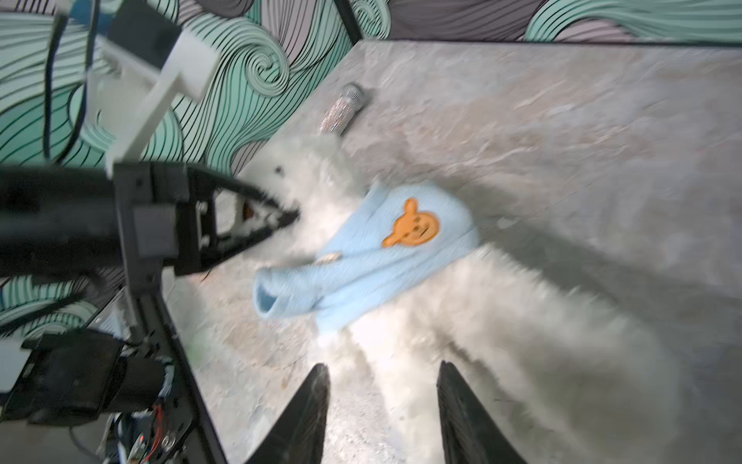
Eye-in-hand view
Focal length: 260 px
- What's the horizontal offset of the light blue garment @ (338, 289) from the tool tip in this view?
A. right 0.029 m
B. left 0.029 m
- B.
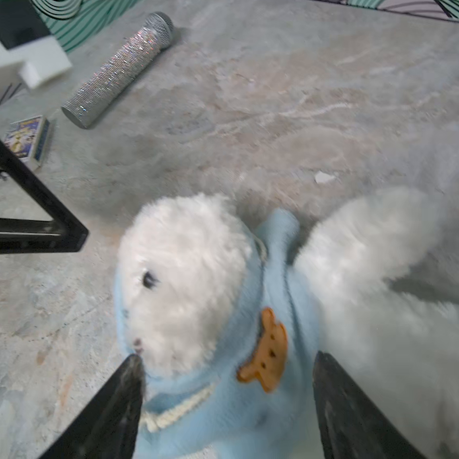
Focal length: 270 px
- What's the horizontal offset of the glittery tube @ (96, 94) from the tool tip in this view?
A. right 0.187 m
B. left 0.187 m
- B.
